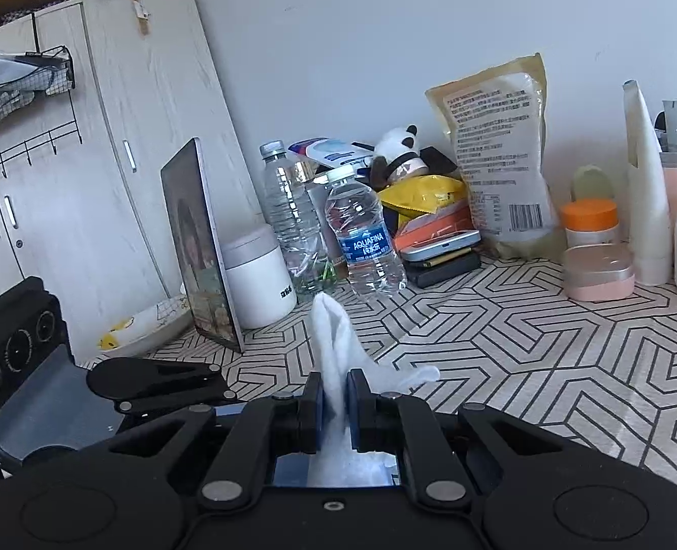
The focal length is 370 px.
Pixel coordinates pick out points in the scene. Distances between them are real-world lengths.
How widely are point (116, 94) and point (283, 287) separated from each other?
31.89 inches

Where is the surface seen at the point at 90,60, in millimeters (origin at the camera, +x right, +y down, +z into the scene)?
(-662, -595, 736)

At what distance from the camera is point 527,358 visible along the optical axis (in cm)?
23.6

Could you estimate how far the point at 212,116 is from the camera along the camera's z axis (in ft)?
3.216

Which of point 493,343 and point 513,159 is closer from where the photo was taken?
point 493,343

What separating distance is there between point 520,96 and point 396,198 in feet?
0.647

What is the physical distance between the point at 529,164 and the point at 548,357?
205 millimetres

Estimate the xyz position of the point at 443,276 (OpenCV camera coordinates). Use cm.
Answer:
(11.7, 0.0, 41.2)

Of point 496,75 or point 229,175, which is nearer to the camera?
point 496,75

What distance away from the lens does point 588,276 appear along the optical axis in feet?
0.868

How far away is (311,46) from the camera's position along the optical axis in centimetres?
68.3

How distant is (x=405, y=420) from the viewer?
82 millimetres

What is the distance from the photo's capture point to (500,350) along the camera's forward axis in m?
0.258

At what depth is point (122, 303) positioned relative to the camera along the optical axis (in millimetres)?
874

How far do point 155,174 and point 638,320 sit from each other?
1.038m

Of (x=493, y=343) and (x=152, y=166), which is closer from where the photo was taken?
(x=493, y=343)

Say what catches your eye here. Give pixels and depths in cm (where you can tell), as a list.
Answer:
- white wipe [335, 345]: 13.9 cm
- blue container [289, 471]

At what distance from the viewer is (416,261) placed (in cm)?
42.3
